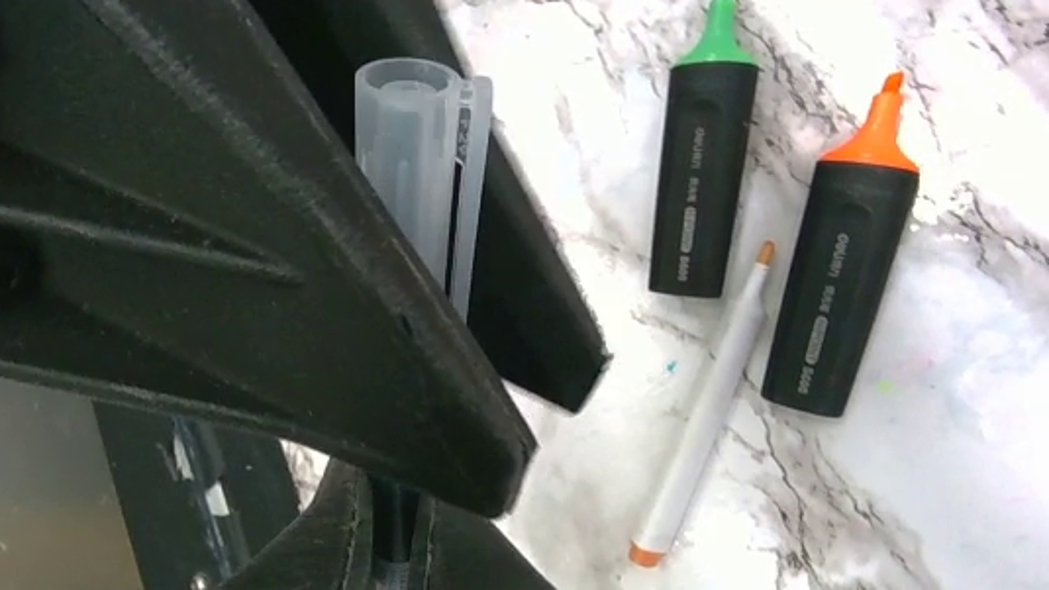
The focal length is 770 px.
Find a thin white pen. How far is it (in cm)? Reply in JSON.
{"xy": [714, 393], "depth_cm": 24.3}
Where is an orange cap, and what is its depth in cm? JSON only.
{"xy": [875, 147], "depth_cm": 21.5}
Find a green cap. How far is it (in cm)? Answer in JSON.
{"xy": [718, 46], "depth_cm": 23.8}
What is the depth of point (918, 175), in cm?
21.4
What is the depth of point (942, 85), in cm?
21.9
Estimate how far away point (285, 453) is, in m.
0.356
